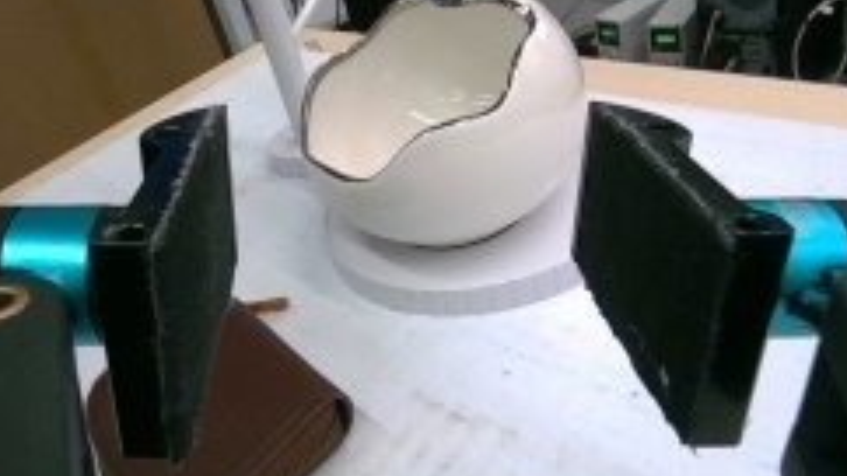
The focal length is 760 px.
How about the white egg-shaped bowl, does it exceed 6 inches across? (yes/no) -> no
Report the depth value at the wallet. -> 11.3 inches.
